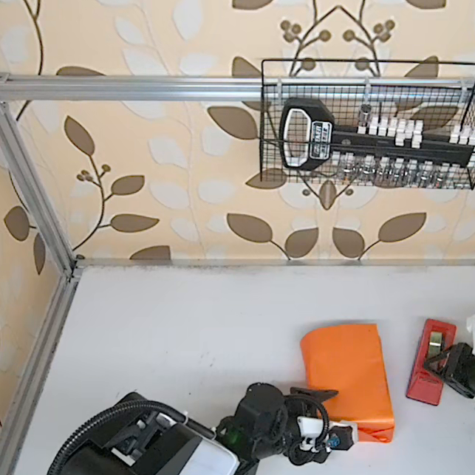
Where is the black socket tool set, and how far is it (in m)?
(310, 139), 0.858 m
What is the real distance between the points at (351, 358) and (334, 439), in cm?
22.8
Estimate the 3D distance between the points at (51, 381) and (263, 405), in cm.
52.3
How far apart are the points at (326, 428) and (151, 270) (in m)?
0.618
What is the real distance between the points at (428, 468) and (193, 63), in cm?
79.5
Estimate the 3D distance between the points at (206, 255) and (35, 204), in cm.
36.9
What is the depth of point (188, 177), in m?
1.092
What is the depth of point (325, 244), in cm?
123.4
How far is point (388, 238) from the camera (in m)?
1.210
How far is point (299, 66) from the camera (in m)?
0.917
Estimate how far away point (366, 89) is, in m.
0.916
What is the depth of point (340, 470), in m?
0.933
